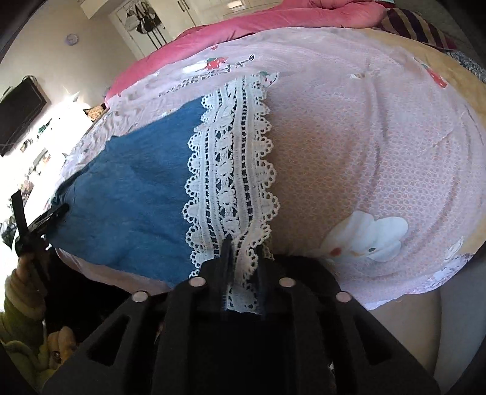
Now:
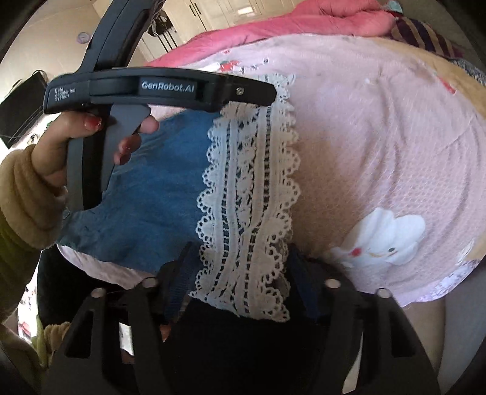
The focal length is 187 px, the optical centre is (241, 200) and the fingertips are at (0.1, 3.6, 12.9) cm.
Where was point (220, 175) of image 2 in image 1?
[202, 185]
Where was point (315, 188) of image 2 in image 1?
[293, 193]
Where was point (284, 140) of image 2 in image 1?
[259, 151]
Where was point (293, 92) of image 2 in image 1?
[275, 92]
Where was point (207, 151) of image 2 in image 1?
[187, 161]
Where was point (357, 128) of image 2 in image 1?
[338, 129]
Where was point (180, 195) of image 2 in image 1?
[166, 206]
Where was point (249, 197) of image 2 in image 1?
[234, 210]
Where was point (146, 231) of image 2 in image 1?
[138, 239]
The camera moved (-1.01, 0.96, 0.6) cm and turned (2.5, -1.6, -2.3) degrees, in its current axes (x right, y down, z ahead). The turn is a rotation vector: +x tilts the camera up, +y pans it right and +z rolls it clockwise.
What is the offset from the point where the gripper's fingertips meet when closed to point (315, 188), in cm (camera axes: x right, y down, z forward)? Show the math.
Same point in image 1: (293, 193)
Lens distortion: too large to triangulate
Depth by eye ≈ 11.8 cm
Right of the camera ≈ 5.0 cm
Down from the camera ≈ -0.8 cm
Offset = (right, down, depth) − fingertips = (5.0, -0.8, 11.8) − (0.1, 3.6, 12.9) = (4.9, -4.4, -1.1) cm
Between the fingers? no
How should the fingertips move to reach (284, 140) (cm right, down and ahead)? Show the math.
Same point in image 1: (259, 151)
Lens distortion: too large to triangulate
Depth by eye ≈ 11.1 cm
Right of the camera ≈ 2.7 cm
Down from the camera ≈ -3.7 cm
Offset = (right, down, depth) − fingertips = (2.7, -3.7, 11.1) − (0.1, 3.6, 12.9) = (2.6, -7.3, -1.8) cm
Between the fingers? no
